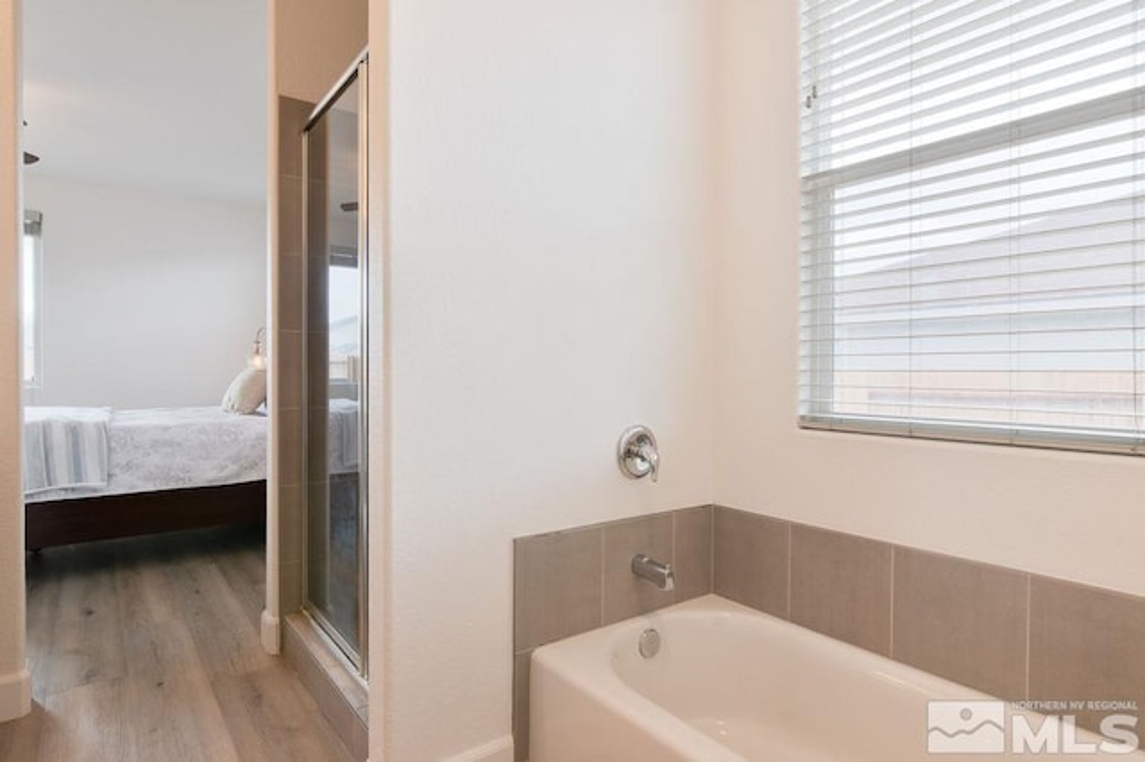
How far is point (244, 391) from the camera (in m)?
4.035
